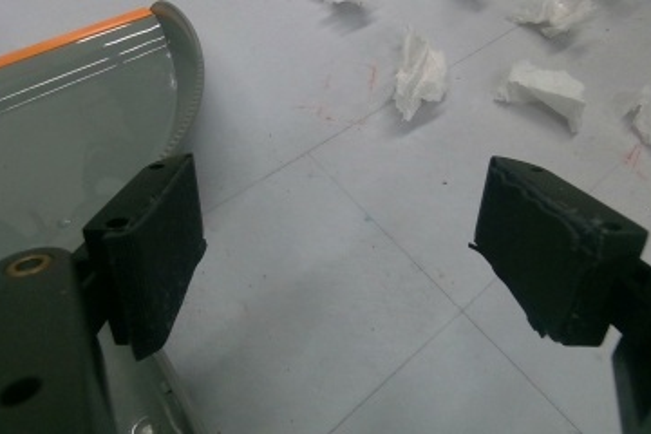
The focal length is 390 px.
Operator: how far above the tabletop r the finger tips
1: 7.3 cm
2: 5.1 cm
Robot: 2
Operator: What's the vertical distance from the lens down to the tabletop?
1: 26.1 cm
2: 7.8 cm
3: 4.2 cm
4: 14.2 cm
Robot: 4
